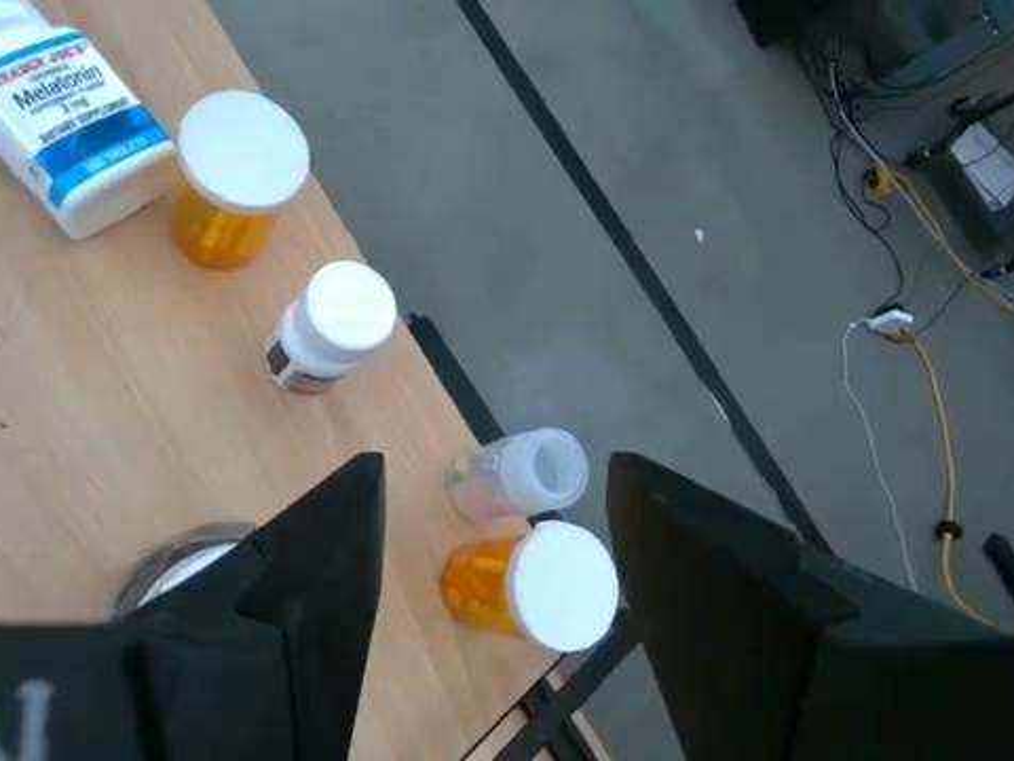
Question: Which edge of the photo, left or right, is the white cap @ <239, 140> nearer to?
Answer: left

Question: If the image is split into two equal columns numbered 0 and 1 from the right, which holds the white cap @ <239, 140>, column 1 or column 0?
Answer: column 1

